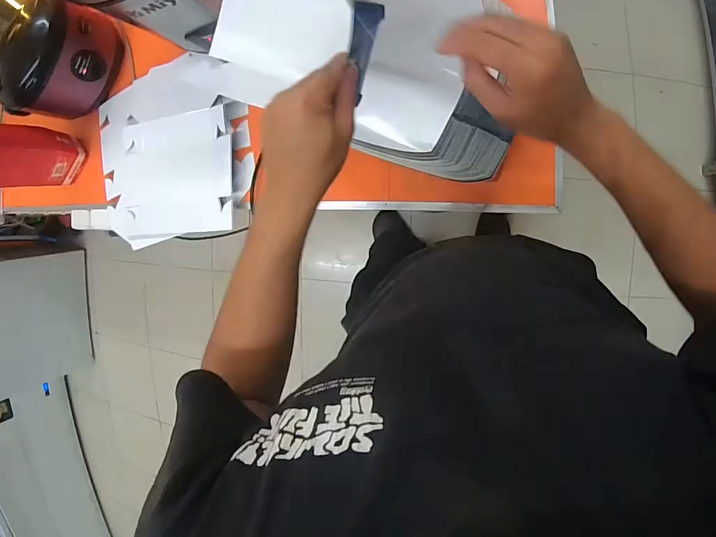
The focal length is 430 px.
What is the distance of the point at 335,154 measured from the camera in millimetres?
339

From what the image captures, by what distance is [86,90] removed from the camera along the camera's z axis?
2.375 feet

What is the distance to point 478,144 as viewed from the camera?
0.540 m

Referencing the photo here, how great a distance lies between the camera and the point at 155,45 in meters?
1.180

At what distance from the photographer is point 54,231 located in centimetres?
182.0

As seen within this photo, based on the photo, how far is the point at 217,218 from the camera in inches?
28.82

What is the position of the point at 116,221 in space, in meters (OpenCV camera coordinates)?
(-0.517, -0.093, 0.809)

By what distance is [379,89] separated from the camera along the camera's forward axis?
2.314 feet

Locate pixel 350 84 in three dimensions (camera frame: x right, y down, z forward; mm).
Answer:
(-8, -159, 350)

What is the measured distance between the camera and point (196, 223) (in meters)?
0.746

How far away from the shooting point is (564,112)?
0.846 ft

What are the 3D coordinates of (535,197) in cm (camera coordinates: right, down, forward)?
(27.1, -10.7, 61.2)
